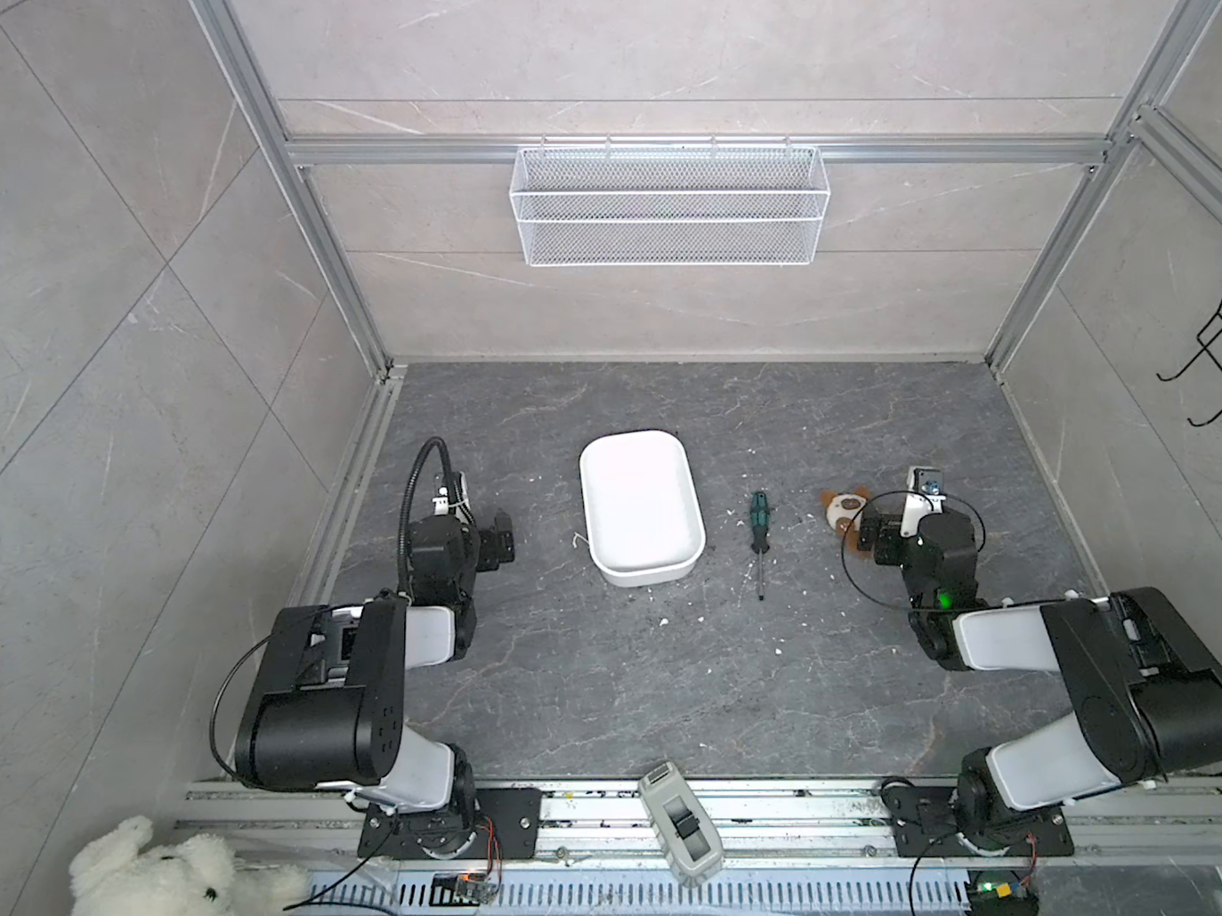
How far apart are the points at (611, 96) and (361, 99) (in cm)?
34.4
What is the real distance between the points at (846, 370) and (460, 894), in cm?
97.2
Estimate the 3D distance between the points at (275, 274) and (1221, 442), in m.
1.28
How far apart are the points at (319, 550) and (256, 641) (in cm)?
16.8
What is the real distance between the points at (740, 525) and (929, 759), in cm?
38.8
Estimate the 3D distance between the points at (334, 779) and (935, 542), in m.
0.61
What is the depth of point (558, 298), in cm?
117.2
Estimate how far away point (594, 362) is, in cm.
123.2
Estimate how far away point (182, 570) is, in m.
0.77
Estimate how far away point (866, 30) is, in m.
0.82
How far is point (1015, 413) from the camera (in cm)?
121.5
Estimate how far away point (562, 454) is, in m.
1.09
